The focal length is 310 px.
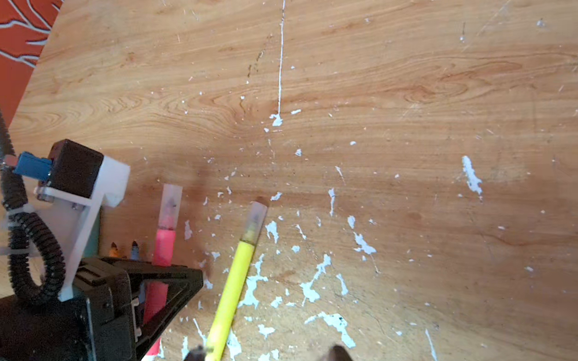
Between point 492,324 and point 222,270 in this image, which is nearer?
point 492,324

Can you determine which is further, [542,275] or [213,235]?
[213,235]

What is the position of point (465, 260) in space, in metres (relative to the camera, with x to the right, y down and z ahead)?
(0.119, 0.051, 0.219)

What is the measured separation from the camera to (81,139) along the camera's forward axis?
0.440 meters

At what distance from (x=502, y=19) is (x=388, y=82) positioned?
95 mm

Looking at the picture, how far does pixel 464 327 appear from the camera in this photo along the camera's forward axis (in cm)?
20.7

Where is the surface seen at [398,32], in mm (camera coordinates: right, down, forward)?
(100, -130, 300)

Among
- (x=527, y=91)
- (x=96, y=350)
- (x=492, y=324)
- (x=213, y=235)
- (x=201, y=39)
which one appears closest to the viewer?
(x=96, y=350)

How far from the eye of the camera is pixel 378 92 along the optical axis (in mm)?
286

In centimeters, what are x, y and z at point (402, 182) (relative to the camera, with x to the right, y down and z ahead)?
(8.8, 0.1, 25.2)

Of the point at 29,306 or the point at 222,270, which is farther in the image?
the point at 222,270

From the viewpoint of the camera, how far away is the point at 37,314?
171 mm

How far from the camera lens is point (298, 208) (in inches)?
10.88

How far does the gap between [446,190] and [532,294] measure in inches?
3.03

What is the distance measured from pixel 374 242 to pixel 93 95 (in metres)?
0.467

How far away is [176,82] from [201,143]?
10.8 cm

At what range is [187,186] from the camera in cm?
33.3

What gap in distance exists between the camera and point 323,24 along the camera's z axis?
337mm

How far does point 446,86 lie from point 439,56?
3.0 centimetres

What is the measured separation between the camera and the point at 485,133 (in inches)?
9.54

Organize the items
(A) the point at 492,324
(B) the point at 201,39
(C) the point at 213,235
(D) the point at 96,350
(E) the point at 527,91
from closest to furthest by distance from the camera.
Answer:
1. (D) the point at 96,350
2. (A) the point at 492,324
3. (E) the point at 527,91
4. (C) the point at 213,235
5. (B) the point at 201,39

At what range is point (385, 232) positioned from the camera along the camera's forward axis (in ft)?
0.799

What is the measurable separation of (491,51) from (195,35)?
0.339 metres
